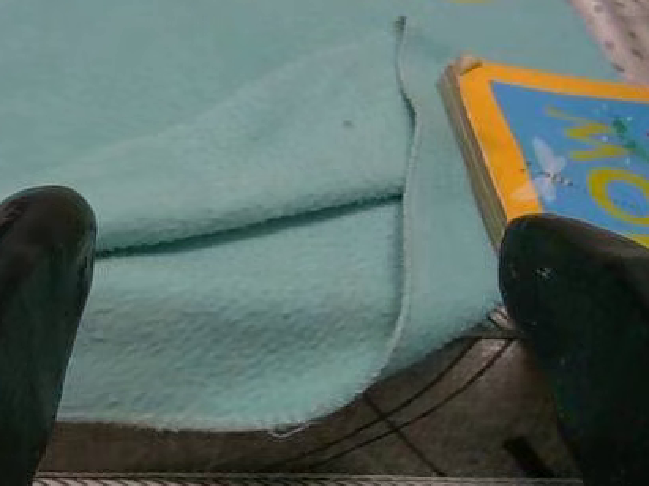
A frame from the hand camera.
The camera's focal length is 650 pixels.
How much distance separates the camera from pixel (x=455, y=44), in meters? 0.326
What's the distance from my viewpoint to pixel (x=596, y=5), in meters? 0.394
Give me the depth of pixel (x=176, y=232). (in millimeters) 204
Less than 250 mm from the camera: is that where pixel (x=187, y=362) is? yes
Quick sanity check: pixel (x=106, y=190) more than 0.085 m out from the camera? yes
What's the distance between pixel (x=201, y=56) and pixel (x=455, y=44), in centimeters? 13.0
